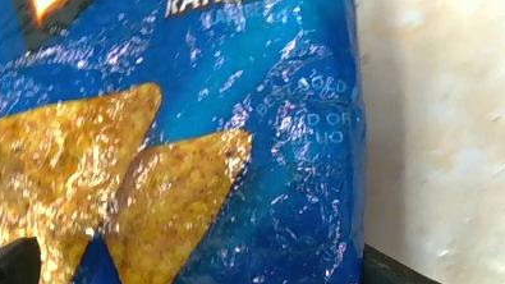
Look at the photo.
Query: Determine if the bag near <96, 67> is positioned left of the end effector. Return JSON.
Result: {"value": true}
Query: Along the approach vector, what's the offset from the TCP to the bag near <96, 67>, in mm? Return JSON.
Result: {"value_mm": 41}
